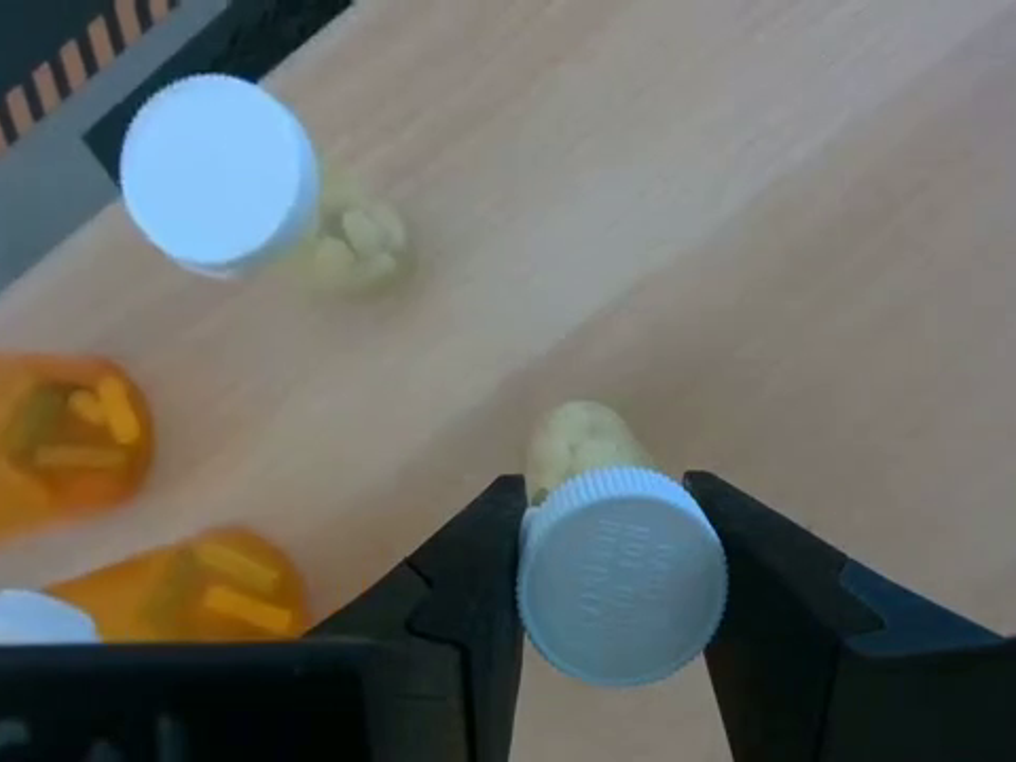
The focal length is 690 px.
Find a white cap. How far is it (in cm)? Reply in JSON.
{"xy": [623, 572], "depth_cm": 8.0}
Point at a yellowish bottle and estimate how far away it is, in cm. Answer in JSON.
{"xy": [20, 426], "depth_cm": 12.8}
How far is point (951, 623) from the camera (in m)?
0.06
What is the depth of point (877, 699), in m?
0.05
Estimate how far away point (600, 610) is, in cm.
8.1
